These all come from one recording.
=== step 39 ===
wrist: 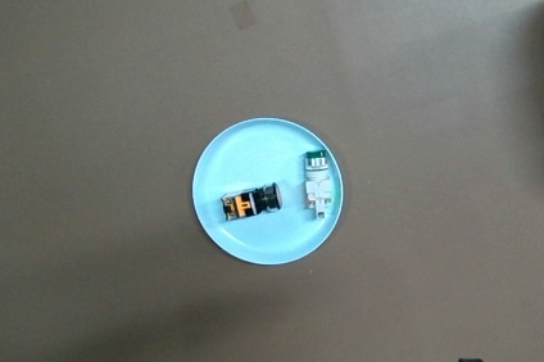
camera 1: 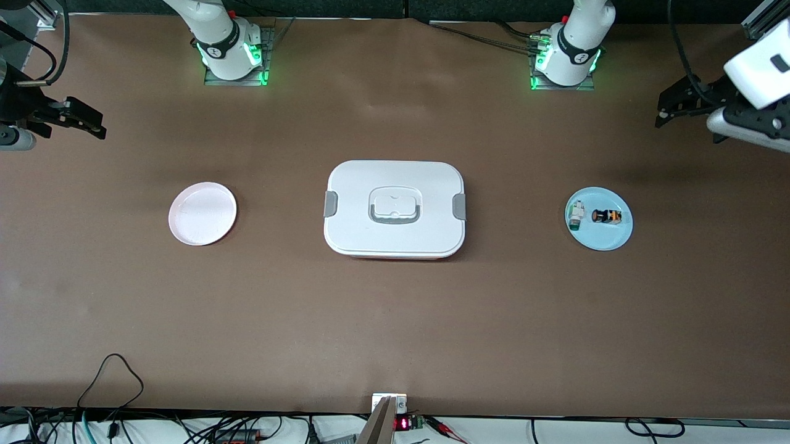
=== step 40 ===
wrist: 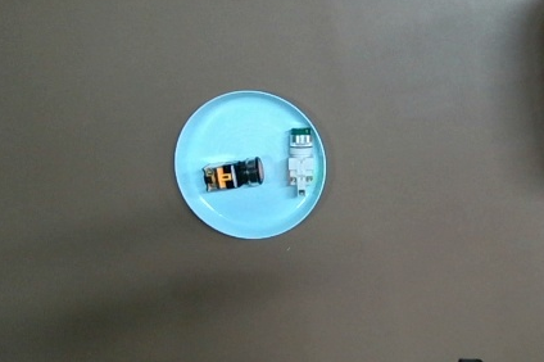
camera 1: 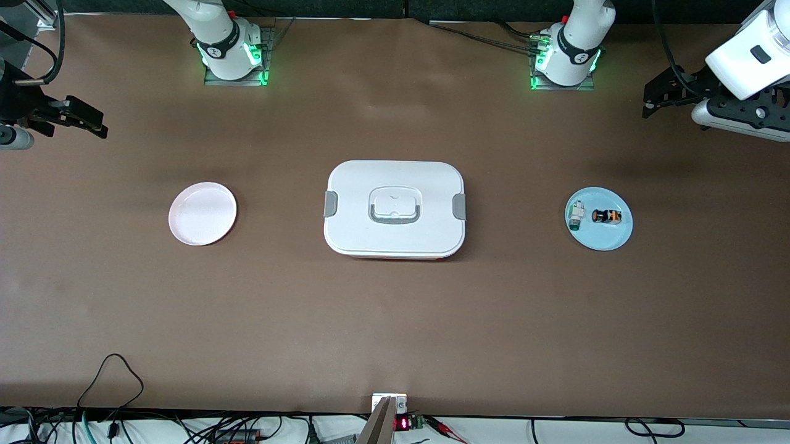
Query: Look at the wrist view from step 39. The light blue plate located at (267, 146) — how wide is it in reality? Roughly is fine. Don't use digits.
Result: Seven inches.
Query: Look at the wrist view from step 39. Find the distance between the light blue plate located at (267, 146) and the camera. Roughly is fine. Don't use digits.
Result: Twenty-four inches.
